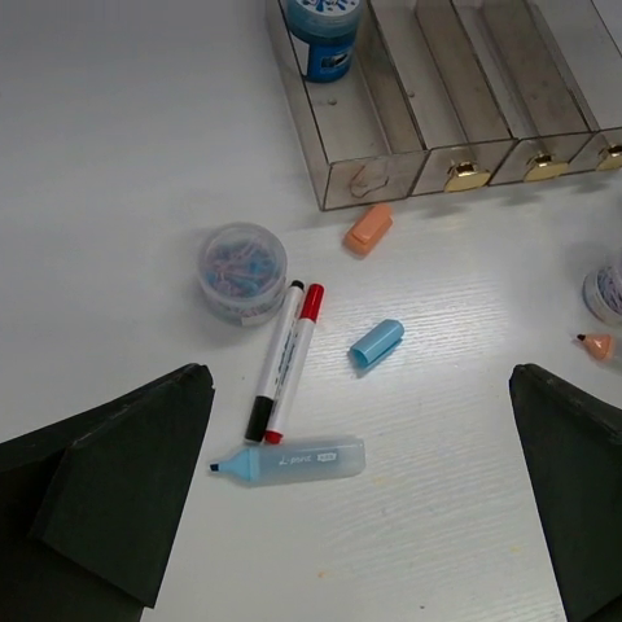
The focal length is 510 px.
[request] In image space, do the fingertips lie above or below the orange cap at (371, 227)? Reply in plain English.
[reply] In the image, the fingertips are below the orange cap at (371, 227).
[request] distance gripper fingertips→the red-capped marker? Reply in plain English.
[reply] Straight-line range from the fingertips to the red-capped marker: 8.7 in.
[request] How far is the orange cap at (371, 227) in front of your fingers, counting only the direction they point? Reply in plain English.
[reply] Moving straight along its axis, the tool tip reaches the level of the orange cap at (371, 227) after 9.1 in.
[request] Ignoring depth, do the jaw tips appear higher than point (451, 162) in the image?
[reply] No.
